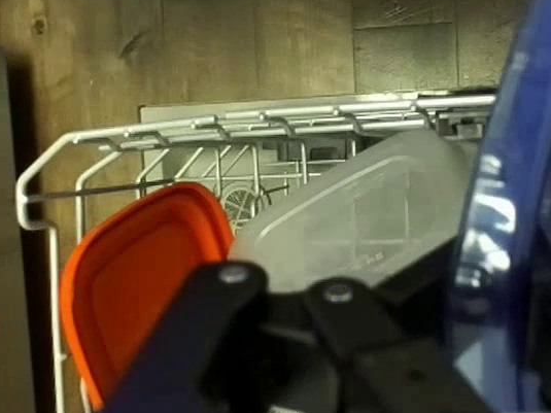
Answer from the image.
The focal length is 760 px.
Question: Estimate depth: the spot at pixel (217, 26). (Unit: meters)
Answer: Depth: 1.190 m.

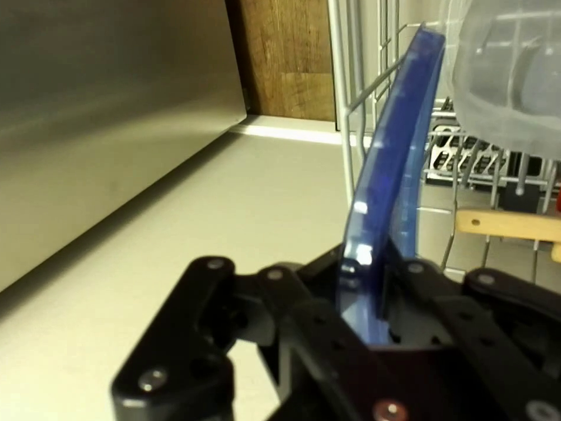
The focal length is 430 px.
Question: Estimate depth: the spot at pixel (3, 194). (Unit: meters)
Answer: Depth: 0.561 m.

